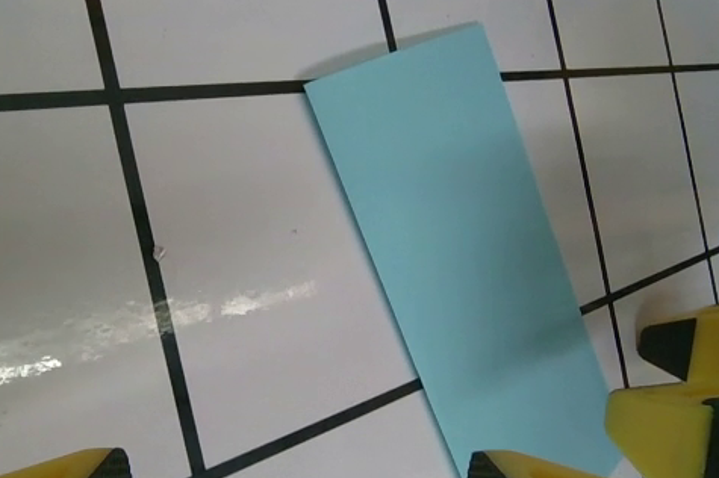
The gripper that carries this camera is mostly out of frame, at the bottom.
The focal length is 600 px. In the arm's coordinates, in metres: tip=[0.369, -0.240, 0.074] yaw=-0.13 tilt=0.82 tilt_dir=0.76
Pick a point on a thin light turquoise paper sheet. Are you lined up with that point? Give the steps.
Thin light turquoise paper sheet: at (420, 130)
Going straight down, the gripper lands at: (150, 428)
Offset right in the image ≈ 0.092 m
Offset up in the image ≈ 0.093 m
Image right, in the arm's axes = (cos(yaw), sin(yaw)) = (cos(-0.13), sin(-0.13)) = (0.992, -0.130)
Image up, in the arm's axes = (-sin(yaw), cos(yaw)) = (0.130, 0.992)
Move = offset right × image right + offset up × image up = 0.092 × (0.992, -0.130) + 0.093 × (0.130, 0.992) = (0.103, 0.080) m
Goal = tip + move = (0.369, -0.240) + (0.103, 0.080) = (0.472, -0.160) m
Length of the move = √(0.103² + 0.080²) = 0.130 m
Lined up (within 0.02 m)? 0.130 ≥ 0.02, so no
